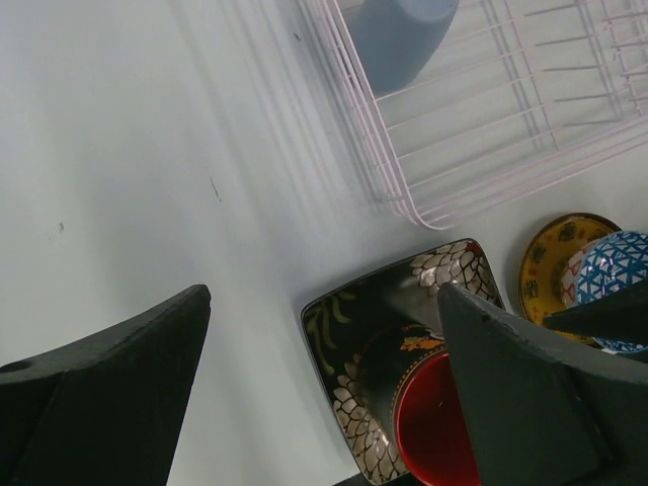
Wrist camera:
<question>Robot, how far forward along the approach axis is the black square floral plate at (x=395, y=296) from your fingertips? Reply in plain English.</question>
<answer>Approximately 128 millimetres.</answer>
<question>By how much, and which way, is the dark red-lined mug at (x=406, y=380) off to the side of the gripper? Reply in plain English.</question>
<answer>About 59 millimetres to the right, I think.</answer>
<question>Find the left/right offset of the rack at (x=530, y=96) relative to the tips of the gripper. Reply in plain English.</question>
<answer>My estimate is 223 millimetres to the right.</answer>
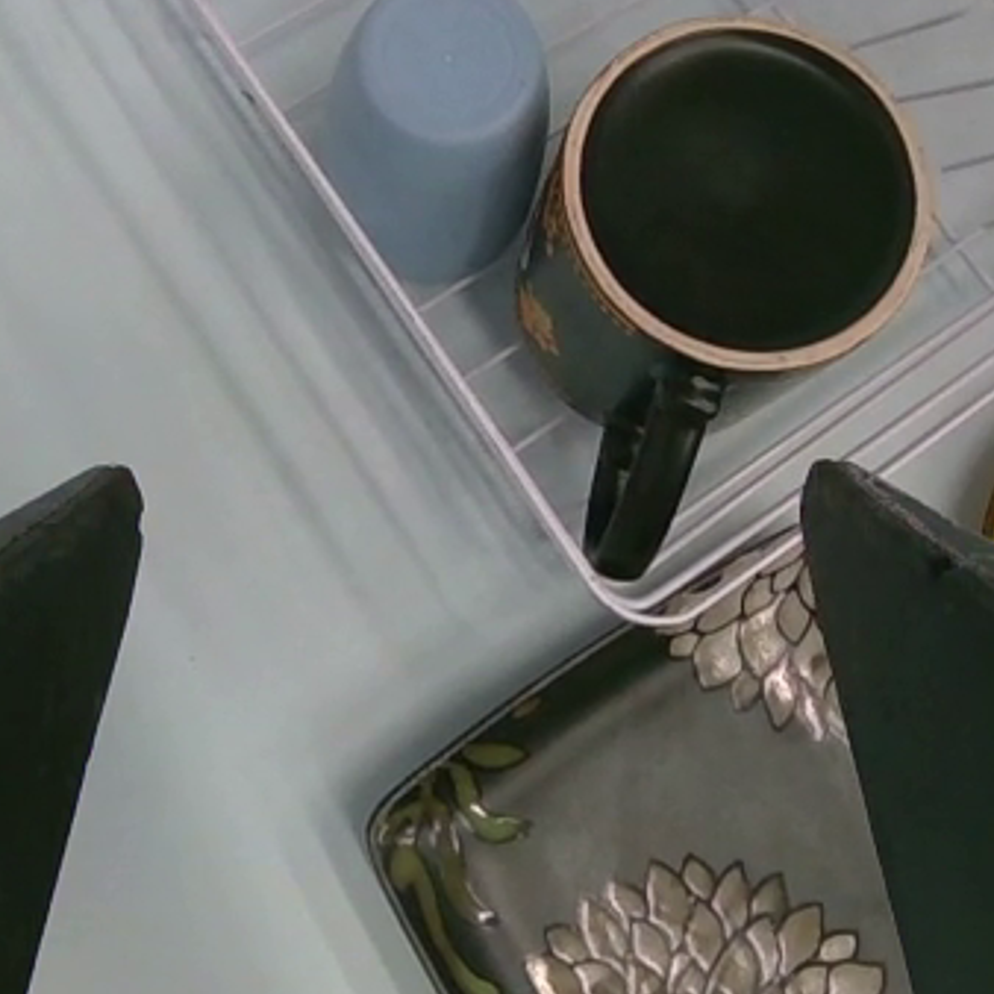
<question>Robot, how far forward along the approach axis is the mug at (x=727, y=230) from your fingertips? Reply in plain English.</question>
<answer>Approximately 142 millimetres.</answer>
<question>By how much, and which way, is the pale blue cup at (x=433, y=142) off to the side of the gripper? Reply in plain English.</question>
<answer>About 10 millimetres to the left, I think.</answer>
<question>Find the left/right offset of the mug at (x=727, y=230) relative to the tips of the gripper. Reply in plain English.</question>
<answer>My estimate is 69 millimetres to the right.</answer>
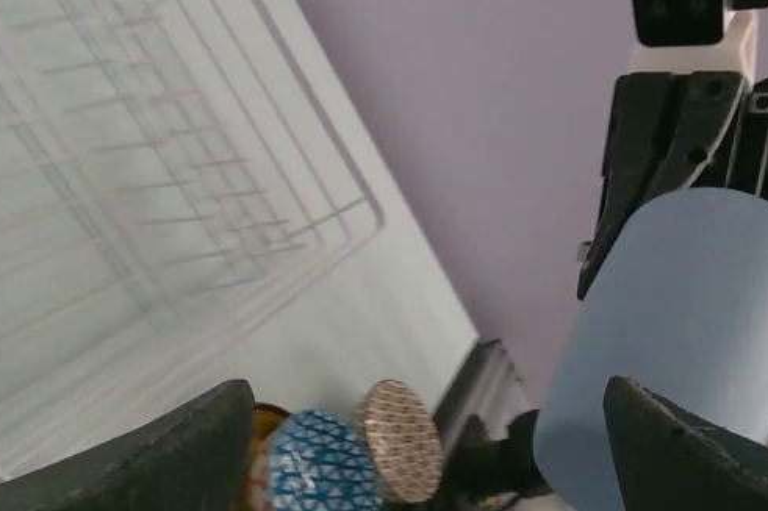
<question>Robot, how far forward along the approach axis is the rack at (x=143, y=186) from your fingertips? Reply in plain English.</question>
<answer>Approximately 313 millimetres.</answer>
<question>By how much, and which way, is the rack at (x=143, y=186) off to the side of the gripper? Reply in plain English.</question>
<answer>About 231 millimetres to the left, I think.</answer>
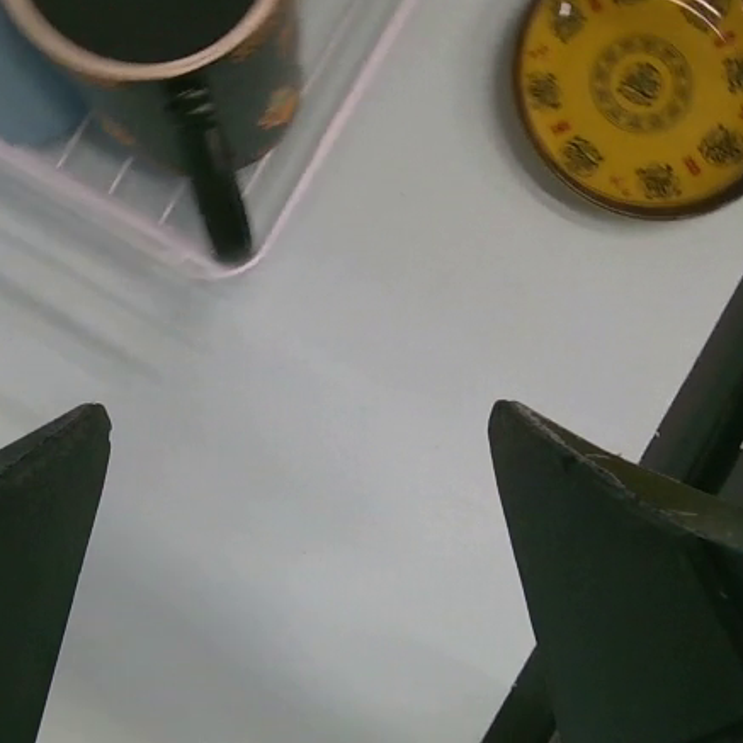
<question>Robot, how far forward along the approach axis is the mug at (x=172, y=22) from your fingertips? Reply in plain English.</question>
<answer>Approximately 137 millimetres.</answer>
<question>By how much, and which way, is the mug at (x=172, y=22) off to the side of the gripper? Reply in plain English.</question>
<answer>About 41 millimetres to the left, I think.</answer>
